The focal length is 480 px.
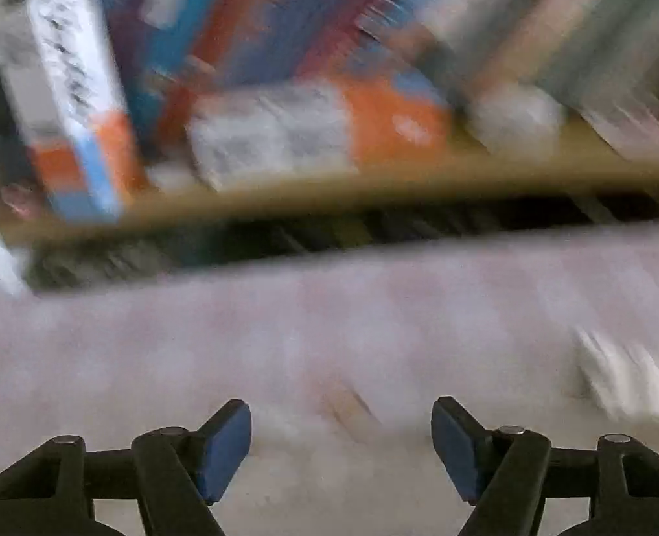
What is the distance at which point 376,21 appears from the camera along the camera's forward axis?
0.911ft

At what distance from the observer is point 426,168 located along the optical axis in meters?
0.279

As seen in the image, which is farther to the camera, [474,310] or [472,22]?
[472,22]

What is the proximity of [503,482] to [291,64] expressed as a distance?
0.928 feet

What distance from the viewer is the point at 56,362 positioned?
0.816 ft

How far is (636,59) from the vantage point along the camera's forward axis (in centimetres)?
28.3

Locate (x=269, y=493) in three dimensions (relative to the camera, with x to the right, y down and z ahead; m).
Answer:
(-0.025, 0.091, 0.182)

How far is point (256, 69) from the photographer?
0.296 metres

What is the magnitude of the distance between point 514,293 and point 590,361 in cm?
6.8

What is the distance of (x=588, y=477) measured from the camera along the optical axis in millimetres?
80

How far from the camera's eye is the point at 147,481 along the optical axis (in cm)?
7.5

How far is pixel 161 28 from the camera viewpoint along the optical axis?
0.894 ft

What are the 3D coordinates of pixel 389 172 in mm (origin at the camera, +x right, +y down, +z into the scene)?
(35, -56, 280)

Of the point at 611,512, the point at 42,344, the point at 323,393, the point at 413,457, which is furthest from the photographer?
the point at 42,344

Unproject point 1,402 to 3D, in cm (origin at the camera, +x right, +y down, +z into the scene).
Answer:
(-19.3, 7.6, 22.9)

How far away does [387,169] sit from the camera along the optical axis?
28.1cm

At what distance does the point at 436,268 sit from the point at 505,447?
176 millimetres

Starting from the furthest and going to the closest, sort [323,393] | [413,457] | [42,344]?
1. [42,344]
2. [323,393]
3. [413,457]

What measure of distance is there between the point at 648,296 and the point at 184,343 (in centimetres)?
25.8

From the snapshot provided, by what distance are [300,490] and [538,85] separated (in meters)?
0.297

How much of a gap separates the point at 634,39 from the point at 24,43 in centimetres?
39.3

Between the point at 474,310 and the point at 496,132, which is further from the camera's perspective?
the point at 496,132

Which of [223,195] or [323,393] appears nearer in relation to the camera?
[323,393]
